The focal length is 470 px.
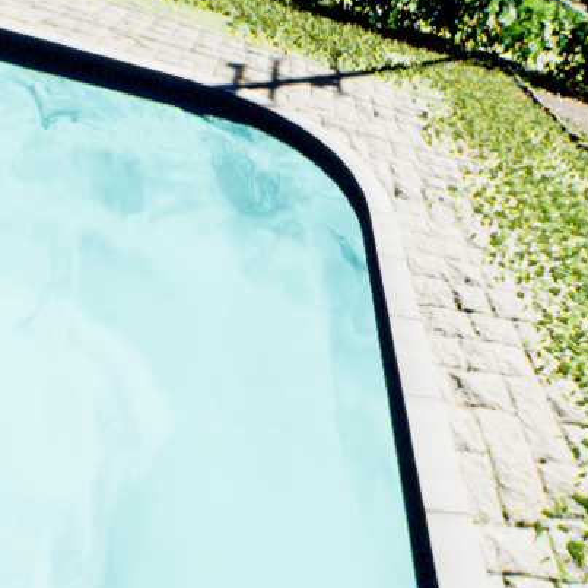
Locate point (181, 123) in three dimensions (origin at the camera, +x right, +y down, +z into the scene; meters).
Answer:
(-1.62, -2.53, 7.10)

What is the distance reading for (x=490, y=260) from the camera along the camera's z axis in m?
4.97

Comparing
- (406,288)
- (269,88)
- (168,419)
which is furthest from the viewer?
(269,88)

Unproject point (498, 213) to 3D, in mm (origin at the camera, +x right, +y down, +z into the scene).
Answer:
(2724, -1065, 5948)

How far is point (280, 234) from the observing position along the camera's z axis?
760 centimetres

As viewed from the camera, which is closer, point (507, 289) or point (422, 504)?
point (422, 504)

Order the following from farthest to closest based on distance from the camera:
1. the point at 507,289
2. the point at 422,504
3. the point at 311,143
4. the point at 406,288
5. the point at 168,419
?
the point at 311,143 > the point at 168,419 > the point at 507,289 > the point at 406,288 > the point at 422,504

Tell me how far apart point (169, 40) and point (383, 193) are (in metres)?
4.68

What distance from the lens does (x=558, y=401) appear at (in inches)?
145

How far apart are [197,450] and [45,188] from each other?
16.5 feet

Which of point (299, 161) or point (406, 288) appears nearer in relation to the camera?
point (406, 288)

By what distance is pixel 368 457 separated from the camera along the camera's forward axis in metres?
4.00

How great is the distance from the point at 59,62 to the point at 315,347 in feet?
17.2

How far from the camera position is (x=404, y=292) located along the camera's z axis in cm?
423

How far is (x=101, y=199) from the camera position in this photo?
8.02 metres

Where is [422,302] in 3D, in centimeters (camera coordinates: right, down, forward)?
(121, 8, 424)

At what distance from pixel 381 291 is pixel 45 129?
5790 mm

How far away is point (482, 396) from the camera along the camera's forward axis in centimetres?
355

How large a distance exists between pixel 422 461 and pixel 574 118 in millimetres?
11520

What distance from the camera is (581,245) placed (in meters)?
5.88

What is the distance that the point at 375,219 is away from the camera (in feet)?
16.6

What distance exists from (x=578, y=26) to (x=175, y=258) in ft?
42.2

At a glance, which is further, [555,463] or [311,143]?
[311,143]
